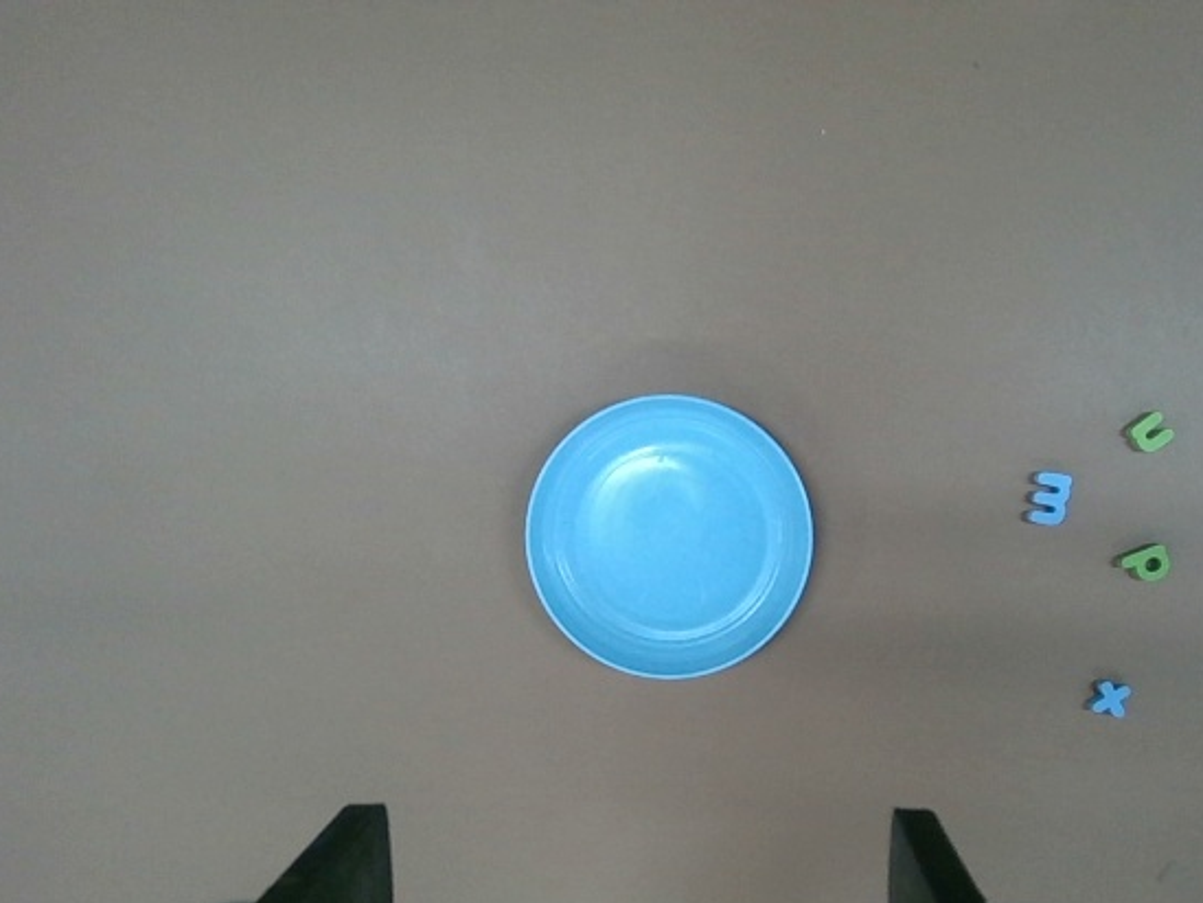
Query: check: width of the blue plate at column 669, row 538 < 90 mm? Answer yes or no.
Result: No.
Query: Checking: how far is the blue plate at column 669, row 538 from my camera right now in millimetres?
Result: 612
